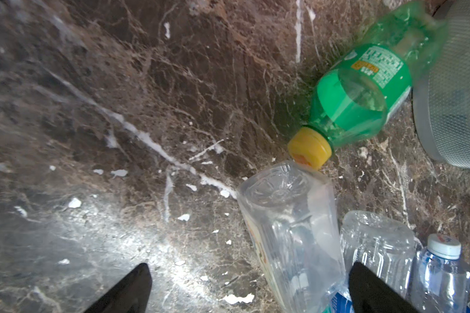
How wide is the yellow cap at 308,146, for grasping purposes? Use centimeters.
2.9 centimeters.
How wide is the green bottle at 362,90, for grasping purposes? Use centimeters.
5.5 centimeters.
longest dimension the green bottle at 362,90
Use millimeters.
150 millimeters.
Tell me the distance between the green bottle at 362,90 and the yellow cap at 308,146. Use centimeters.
5.2 centimeters.
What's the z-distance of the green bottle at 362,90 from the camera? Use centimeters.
14.2 centimeters.
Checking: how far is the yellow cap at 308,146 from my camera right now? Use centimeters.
14.5 centimeters.
